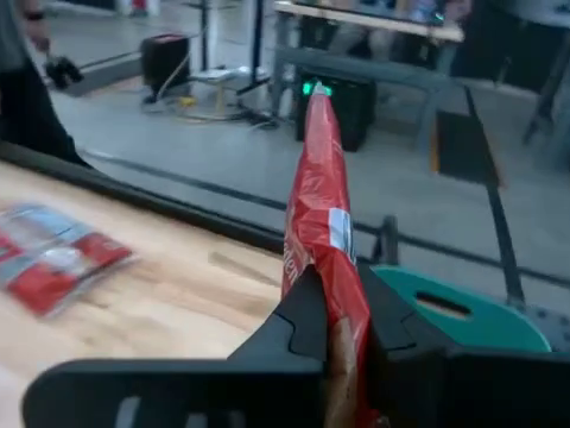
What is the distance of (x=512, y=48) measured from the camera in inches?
122.17

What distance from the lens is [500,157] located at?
2946 millimetres

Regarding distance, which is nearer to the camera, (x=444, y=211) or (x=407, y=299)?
(x=407, y=299)

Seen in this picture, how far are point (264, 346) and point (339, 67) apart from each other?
2.84 meters

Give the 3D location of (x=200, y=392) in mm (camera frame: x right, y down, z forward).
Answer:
(-8, 16, 34)

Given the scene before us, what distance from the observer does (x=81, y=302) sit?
361 millimetres

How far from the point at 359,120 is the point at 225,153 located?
951 millimetres

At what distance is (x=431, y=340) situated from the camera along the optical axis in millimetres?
64

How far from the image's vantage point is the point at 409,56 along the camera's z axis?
8.588 feet

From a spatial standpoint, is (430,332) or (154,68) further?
(154,68)

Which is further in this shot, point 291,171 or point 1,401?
point 291,171

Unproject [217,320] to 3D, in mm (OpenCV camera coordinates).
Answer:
(-62, 99, 357)

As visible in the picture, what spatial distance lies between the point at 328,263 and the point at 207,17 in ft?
13.15

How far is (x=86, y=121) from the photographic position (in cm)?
269.5

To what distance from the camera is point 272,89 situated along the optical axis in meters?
3.08

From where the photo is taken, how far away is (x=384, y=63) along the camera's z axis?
2.62 metres

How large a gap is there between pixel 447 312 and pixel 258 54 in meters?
3.47
